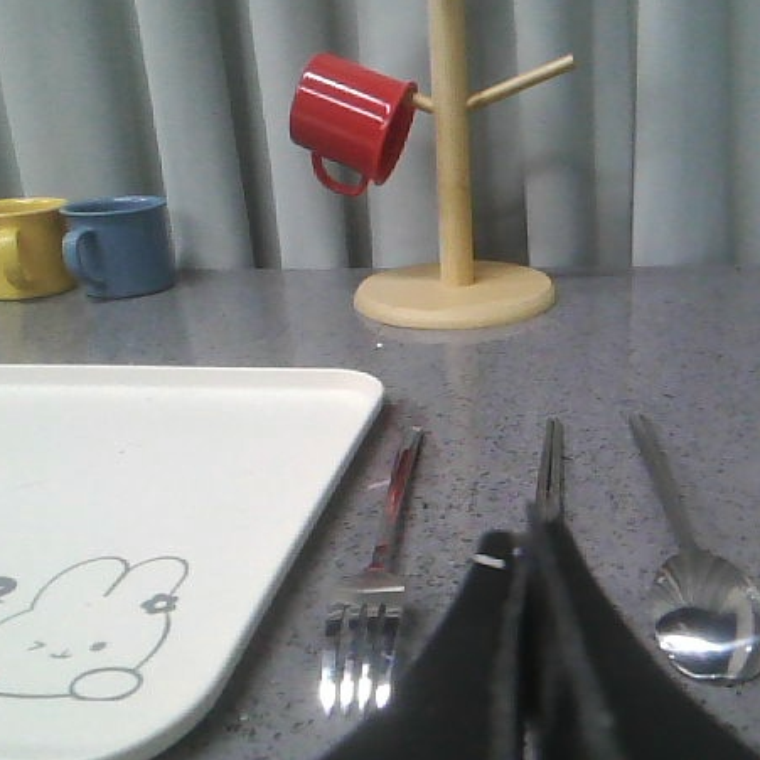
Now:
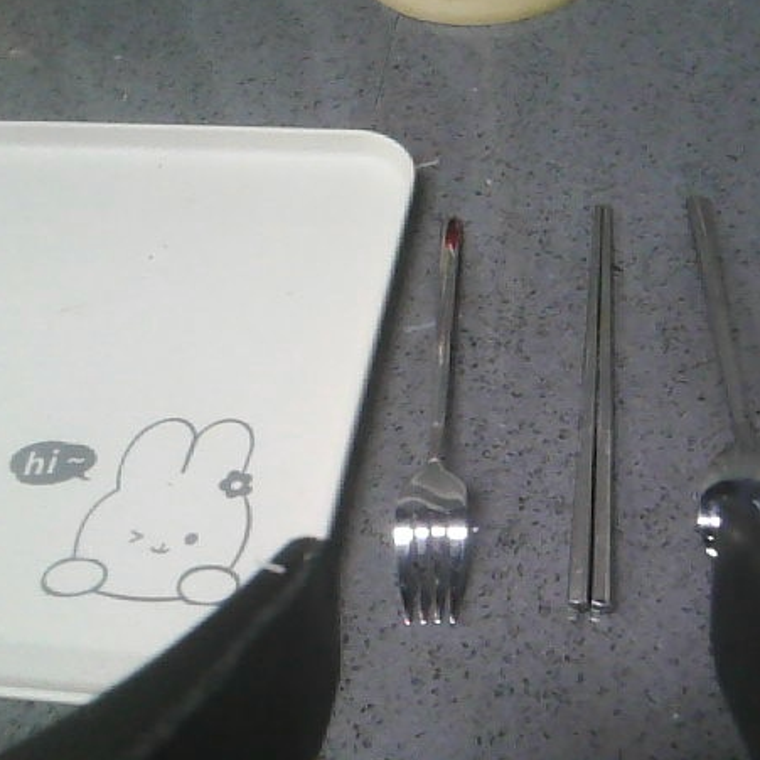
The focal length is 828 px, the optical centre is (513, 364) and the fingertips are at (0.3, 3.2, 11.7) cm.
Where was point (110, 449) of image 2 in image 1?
[33, 579]
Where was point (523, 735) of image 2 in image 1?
out of view
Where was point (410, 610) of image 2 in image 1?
[330, 705]
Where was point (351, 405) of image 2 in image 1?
[292, 542]
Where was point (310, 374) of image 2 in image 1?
[258, 525]
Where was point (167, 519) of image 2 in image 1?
[77, 632]
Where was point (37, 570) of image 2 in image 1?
out of view
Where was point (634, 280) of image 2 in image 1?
[583, 465]
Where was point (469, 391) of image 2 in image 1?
[417, 538]
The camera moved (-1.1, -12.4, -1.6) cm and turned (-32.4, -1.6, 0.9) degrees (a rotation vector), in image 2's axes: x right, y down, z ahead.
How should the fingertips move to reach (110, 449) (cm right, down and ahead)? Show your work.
Same point in image 1: (33, 579)
Lens distortion: small
Corrected for the turn = (33, 579) rotated by (32.4, 1.6, -0.9) degrees = (57, 105)
Parallax in y = 105 − 449 = -344 px
Pixels from centre = 105 − 364 = -259 px
Depth = (focal length × move down − pixels from centre × move ahead) / parallax = (828 × (-12.4) − (-259) × (-1.6)) / (-344) = (-10267.2 − 414.4) / (-344) = -10681.6 / (-344) = 31.1 cm
Right of the camera ≈ -15.0 cm
Down from the camera ≈ 3.1 cm
Offset = (right, down, depth) − fingertips = (-15.0, 3.1, 31.1) − (0.3, 3.2, 11.7) = (-15.3, -0.1, 19.4) cm
Would the fingertips close on that exact spot? no
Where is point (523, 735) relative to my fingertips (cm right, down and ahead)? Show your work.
Same point in image 1: out of view, so can't triangulate
Estimated depth ≈ 24.5 cm
Right of the camera = (x − centre x) × depth / focal length = (523 − 513) × 24.5 / 828 = 0.3 cm
Down from the camera = (y − centre y) × depth / focal length = (735 − 364) × 24.5 / 828 = 11.0 cm
Offset = (right, down, depth) − fingertips = (0.3, 11.0, 24.5) − (0.3, 3.2, 11.7) = (0.0, 7.8, 12.8) cm
Would the fingertips close on that exact spot? no
